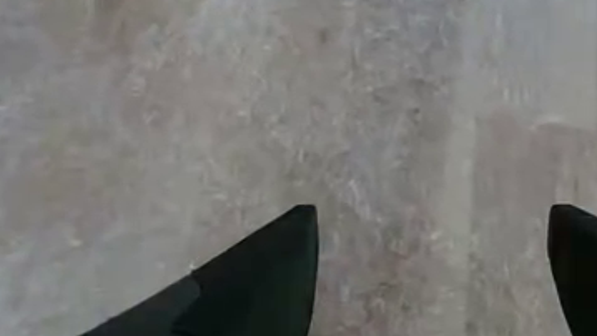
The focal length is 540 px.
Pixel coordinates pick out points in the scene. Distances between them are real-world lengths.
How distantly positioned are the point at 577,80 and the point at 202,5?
135mm

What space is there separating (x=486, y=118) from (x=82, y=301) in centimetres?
13.9

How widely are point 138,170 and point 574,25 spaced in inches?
6.32

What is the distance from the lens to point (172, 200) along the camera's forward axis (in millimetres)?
176

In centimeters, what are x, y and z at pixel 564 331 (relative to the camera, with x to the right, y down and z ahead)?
(8.7, 5.4, 16.7)

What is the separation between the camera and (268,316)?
7.7 cm

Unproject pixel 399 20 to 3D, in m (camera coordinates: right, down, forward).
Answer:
(0.036, -0.052, 0.185)

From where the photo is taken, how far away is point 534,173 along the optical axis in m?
0.18

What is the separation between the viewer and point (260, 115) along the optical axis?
0.592 feet

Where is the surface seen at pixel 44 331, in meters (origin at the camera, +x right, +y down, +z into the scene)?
(-0.072, 0.047, 0.171)

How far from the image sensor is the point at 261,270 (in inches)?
3.04

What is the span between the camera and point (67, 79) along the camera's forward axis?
183 millimetres

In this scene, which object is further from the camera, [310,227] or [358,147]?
[358,147]

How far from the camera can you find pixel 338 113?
0.18 m

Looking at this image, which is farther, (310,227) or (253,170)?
(253,170)

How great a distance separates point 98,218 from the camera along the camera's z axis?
0.18m

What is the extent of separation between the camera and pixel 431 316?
0.555ft

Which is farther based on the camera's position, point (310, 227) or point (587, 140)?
point (587, 140)

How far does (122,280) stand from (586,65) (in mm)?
172

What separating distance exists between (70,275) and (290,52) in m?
0.10

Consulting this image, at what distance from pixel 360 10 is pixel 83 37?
0.09 m
